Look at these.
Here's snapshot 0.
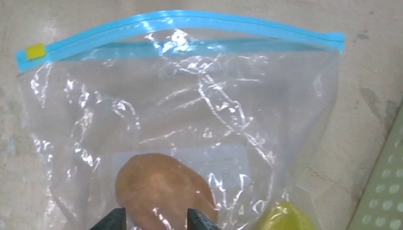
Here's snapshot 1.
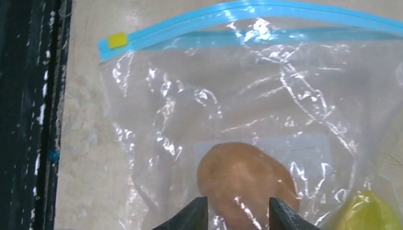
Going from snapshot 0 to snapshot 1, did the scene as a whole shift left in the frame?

no

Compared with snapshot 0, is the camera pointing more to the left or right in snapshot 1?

left

